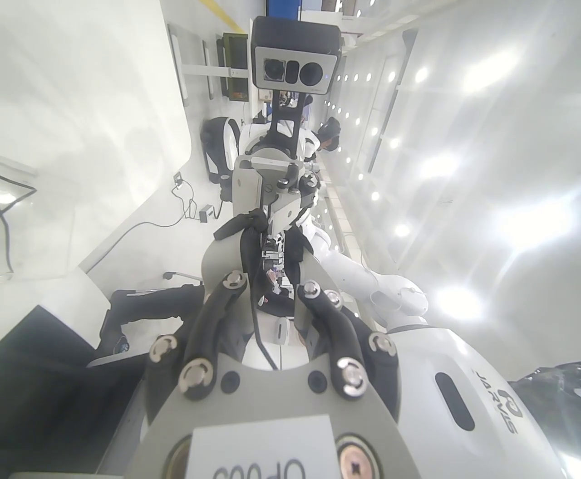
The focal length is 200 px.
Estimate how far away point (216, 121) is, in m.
2.12
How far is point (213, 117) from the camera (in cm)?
240.1
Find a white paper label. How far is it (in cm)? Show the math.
Pixel: (295, 448)
Edges: (190, 447), (335, 447)
Apparent span = 335 − 190 = 145 px
Physical span ≈ 3.5 cm
Depth = focal length × physical span / apparent span = 200 × 3.5 / 145 = 4.8 cm
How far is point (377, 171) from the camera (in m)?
5.58
